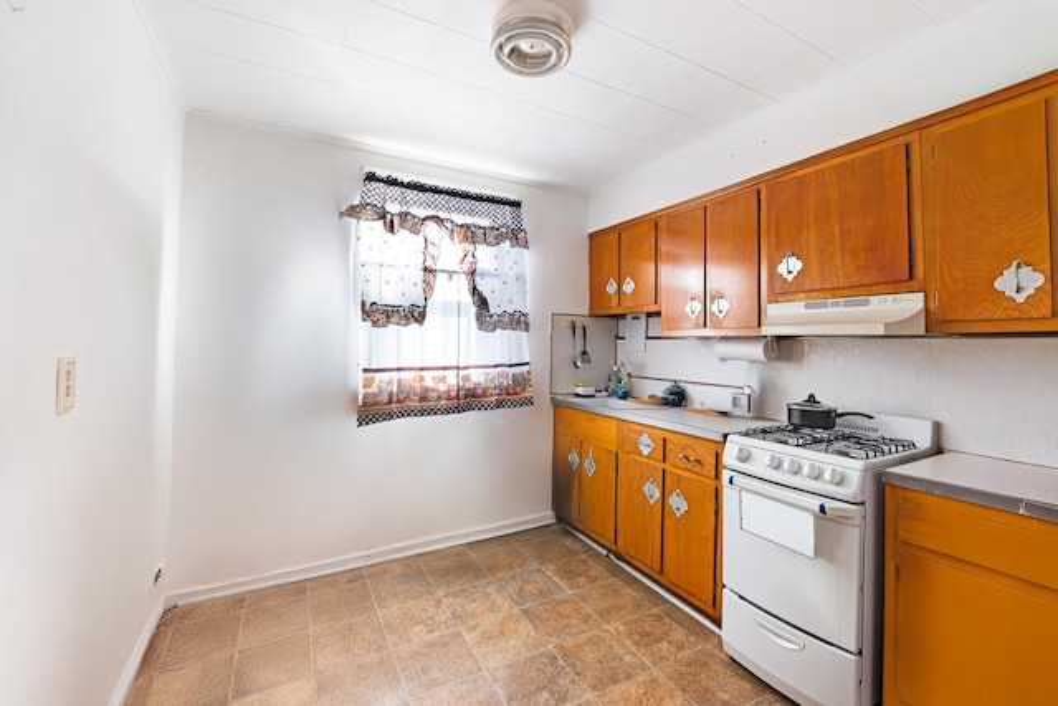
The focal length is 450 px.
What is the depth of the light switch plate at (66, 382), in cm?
117.8
